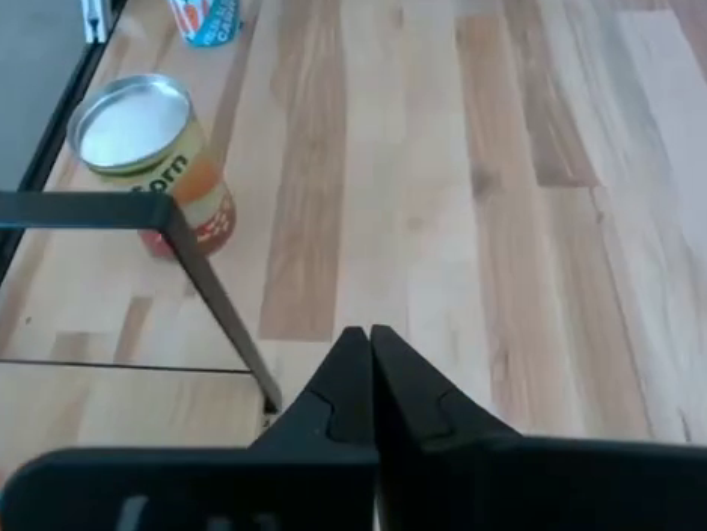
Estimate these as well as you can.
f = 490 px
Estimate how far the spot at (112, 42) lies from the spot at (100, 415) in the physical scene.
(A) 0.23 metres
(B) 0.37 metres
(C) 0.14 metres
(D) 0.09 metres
B
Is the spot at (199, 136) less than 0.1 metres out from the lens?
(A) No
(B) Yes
A
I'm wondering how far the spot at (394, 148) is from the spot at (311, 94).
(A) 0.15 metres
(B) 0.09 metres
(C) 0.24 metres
B
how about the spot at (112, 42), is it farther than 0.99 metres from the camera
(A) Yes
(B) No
B
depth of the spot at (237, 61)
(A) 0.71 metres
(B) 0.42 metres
B
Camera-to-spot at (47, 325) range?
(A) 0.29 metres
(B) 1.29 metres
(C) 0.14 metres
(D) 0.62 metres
A
